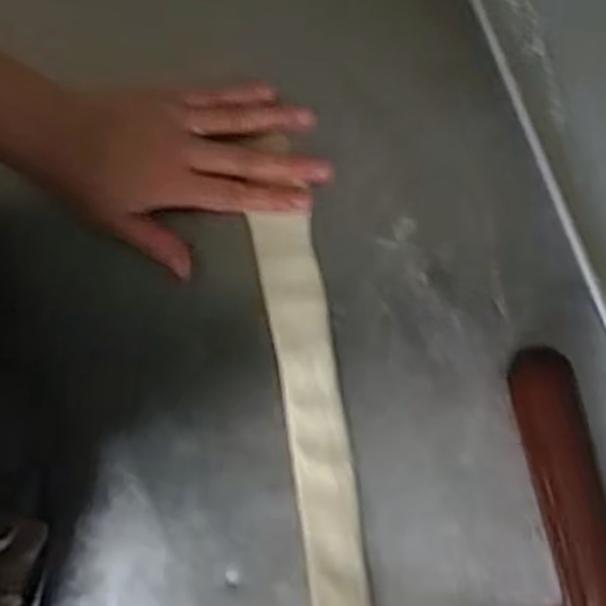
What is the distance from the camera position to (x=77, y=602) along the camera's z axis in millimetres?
518

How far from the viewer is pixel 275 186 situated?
503 mm

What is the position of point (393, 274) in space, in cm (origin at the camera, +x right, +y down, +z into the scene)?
(5.6, -1.8, 50.7)

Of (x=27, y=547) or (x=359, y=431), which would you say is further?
(x=359, y=431)

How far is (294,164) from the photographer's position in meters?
0.501

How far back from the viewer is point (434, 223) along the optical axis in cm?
50.1

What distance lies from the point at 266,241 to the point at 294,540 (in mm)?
173

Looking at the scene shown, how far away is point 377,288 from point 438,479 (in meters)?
0.118

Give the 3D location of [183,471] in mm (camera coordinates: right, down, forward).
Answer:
(-67, 95, 520)

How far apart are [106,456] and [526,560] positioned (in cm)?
25.2

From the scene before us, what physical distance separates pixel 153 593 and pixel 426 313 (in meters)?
0.219

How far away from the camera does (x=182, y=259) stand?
50.6cm

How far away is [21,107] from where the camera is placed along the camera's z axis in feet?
1.577

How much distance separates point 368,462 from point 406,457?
2.3 cm

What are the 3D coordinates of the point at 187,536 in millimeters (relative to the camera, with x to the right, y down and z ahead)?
(-63, 130, 516)

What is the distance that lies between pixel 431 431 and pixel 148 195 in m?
0.219

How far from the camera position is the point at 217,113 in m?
0.511

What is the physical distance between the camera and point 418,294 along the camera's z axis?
19.81 inches

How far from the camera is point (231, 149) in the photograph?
0.502 m

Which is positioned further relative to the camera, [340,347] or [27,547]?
[340,347]
